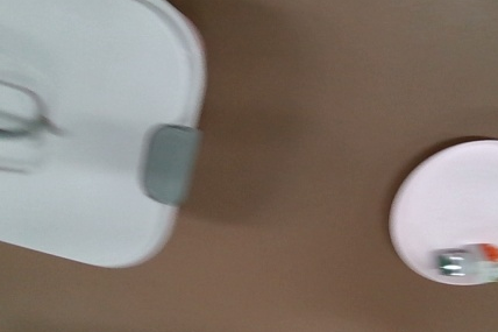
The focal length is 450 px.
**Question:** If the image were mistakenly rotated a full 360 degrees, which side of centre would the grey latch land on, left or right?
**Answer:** Left.

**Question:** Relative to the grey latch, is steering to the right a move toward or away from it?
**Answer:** Away from.

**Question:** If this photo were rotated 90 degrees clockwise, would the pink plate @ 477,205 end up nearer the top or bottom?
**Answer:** Bottom.

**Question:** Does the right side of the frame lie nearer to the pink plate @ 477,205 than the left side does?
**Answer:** Yes.

